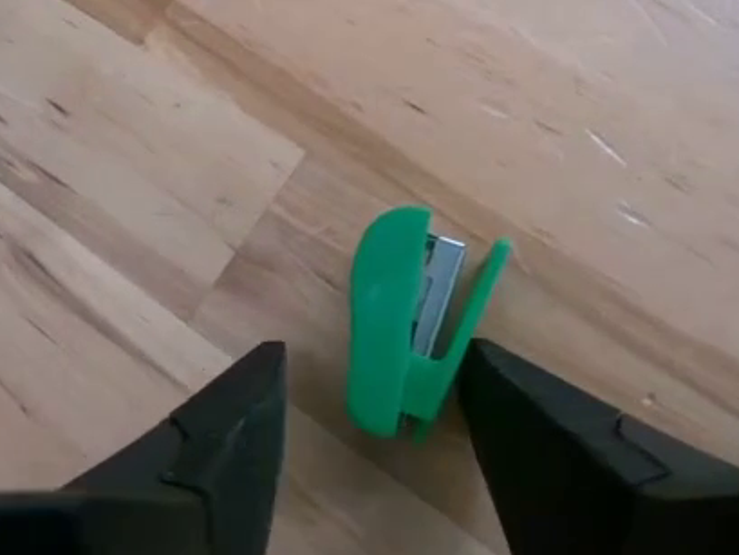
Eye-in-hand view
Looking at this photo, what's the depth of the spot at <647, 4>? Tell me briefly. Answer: Roughly 0.110 m from the viewpoint.
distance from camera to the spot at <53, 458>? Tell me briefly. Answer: 0.102 m.
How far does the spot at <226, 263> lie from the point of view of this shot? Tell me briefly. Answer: It's 0.106 m away.
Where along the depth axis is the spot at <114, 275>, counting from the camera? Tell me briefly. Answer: Roughly 0.107 m from the viewpoint.
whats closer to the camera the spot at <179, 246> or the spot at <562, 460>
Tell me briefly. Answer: That would be the spot at <562, 460>.
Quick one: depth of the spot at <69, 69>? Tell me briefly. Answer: 0.114 m.
